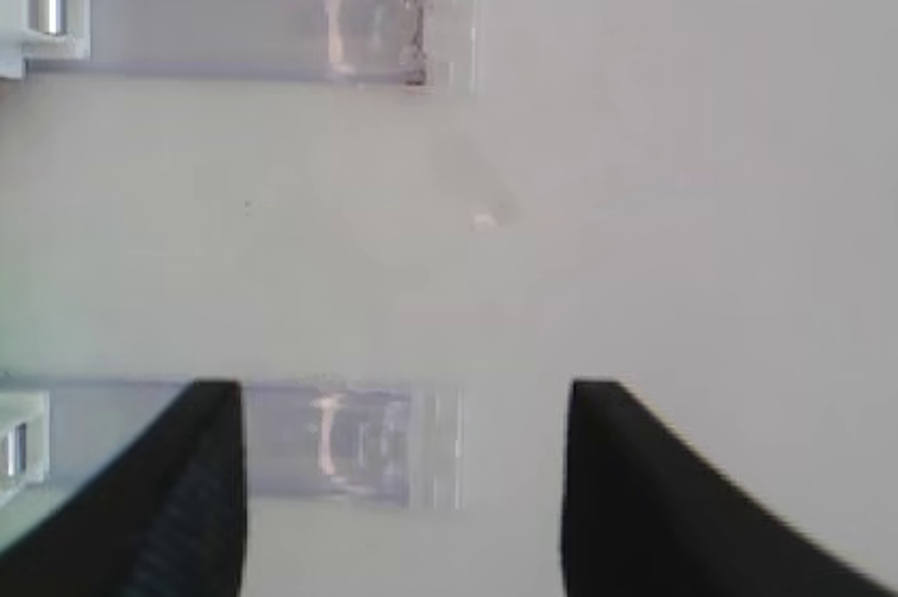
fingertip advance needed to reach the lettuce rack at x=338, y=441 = 17.0 centimetres
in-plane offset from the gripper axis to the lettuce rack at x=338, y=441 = 1.9 centimetres left; 10.9 centimetres down
